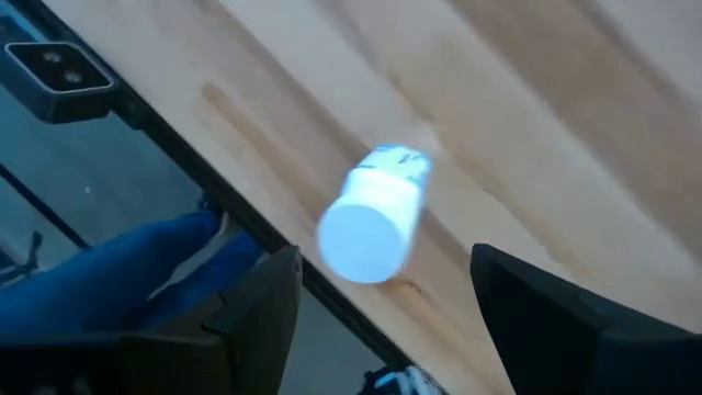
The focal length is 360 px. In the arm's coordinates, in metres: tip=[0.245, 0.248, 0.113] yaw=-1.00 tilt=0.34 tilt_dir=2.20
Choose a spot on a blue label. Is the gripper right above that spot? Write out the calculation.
Blue label: at (397, 161)
Spot straight below the gripper: (443, 159)
Error right in the image ≈ -0.020 m
Error up in the image ≈ 0.006 m
Image right, in the arm's axes = (cos(yaw), sin(yaw)) = (cos(-1.00), sin(-1.00)) = (0.540, -0.841)
Image up, in the arm's axes = (-sin(yaw), cos(yaw)) = (0.841, 0.540)
Move = error right × image right + error up × image up = -0.020 × (0.540, -0.841) + 0.006 × (0.841, 0.540) = (-0.006, 0.020) m
New position = tip + move = (0.245, 0.248) + (-0.006, 0.020) = (0.239, 0.268) m
Distance to move = √((-0.006)² + 0.020²) = 0.021 m
Lined up (within 0.02 m)? 0.021 ≥ 0.02, so no
